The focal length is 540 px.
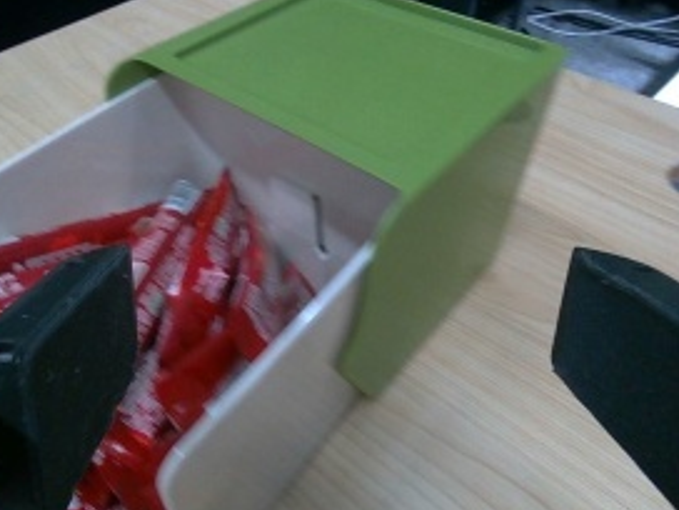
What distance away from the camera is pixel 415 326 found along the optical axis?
0.822 feet

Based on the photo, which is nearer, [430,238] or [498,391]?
[430,238]

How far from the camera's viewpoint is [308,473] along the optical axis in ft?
0.767

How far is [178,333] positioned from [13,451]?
112mm

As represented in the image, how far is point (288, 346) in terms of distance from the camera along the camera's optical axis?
146mm

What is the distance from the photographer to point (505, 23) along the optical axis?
174.0 centimetres

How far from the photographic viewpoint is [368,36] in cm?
24.6

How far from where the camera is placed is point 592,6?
199.4cm

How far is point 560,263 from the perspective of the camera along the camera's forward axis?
0.324 metres

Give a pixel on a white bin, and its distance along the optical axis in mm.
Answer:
(263, 413), 158 mm

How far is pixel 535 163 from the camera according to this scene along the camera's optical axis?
389mm

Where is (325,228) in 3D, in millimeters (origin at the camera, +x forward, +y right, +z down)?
(251, -7, -12)

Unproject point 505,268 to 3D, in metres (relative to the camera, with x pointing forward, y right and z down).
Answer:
(0.320, 0.094, 0.008)

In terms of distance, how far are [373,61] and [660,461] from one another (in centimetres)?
19.1

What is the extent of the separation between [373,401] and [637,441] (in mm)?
187

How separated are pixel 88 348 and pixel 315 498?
179 mm

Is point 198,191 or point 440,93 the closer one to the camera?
point 440,93

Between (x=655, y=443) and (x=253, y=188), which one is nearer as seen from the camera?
(x=655, y=443)
